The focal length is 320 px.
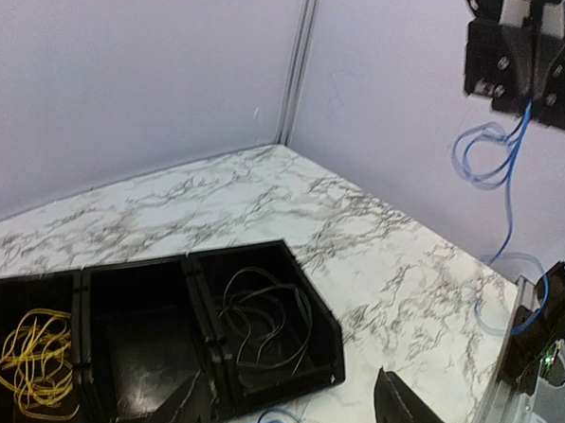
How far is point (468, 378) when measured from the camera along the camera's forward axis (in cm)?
33.3

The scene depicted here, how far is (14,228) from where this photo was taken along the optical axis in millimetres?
418

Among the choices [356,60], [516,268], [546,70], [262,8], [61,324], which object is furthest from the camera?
[356,60]

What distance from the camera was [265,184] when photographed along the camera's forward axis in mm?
674

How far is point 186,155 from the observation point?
71.8cm

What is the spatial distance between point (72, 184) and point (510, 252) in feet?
2.992

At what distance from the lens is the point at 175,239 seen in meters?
0.478

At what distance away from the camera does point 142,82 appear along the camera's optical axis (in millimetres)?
549

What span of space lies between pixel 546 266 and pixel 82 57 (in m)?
0.982

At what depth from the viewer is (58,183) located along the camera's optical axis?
1.683 feet

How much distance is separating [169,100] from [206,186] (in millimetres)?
201

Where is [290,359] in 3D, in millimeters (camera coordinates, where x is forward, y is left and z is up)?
(327, -8, -162)

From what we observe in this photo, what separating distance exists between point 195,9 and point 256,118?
13.32 inches

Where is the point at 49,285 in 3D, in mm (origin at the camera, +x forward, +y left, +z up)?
(273, 249, -76)

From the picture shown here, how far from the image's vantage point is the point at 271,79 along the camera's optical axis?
30.83 inches

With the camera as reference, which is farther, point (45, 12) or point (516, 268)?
point (516, 268)

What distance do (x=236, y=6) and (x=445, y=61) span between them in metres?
0.456

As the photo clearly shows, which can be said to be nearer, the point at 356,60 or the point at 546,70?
the point at 546,70

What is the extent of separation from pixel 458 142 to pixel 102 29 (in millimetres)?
716

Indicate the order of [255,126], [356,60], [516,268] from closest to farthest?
[516,268], [356,60], [255,126]

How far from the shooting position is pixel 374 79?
684mm

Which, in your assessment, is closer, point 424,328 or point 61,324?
point 61,324

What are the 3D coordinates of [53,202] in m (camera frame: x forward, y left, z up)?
(0.493, 0.427, 0.020)
